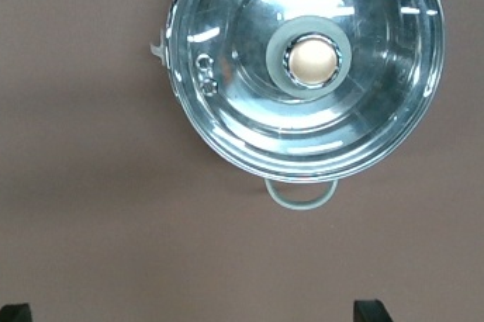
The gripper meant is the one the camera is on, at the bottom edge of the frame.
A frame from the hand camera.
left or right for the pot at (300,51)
right
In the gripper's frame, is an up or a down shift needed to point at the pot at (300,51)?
up
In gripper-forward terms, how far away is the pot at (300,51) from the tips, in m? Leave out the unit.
0.271
